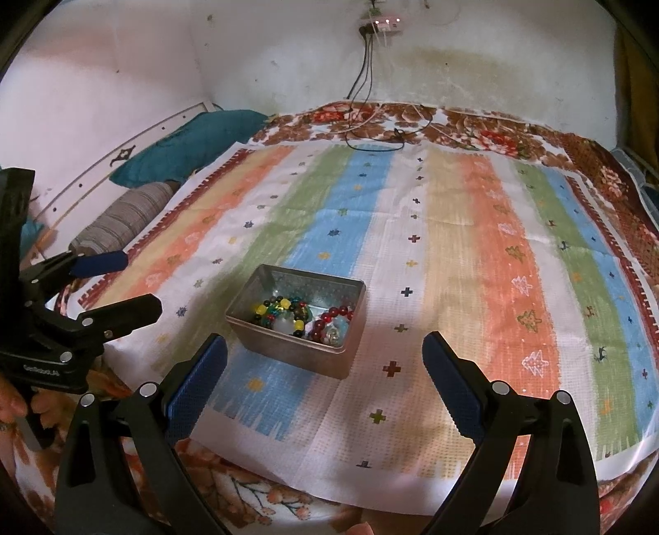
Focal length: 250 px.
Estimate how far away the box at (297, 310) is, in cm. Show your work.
True size ≈ 11.0 cm
Edges: (282, 361), (309, 272)
Size in pixels = √((309 − 282)² + (361 − 272)²) = 93 px
Distance from the camera = focal length × true size / size in pixels = 250 × 11.0 / 93 = 29.6 cm
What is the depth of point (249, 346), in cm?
29.3
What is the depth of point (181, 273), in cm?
42.6
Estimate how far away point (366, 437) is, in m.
0.204
